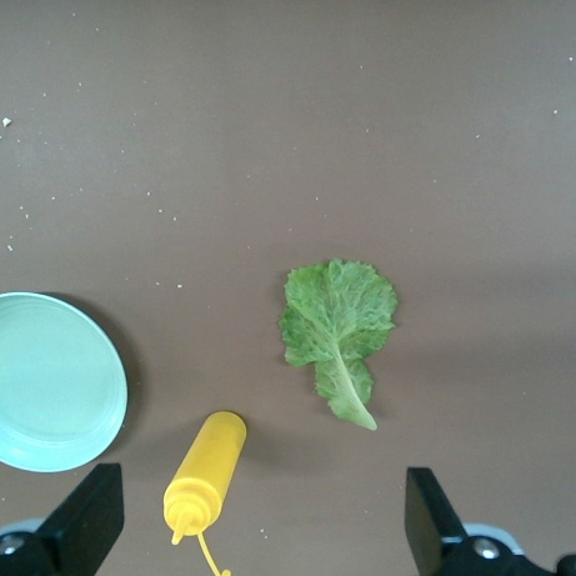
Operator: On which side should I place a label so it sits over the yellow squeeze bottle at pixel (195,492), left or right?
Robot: Left
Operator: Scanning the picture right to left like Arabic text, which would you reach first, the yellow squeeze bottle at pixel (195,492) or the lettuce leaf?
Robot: The lettuce leaf
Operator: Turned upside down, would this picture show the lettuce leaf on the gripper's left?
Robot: Yes
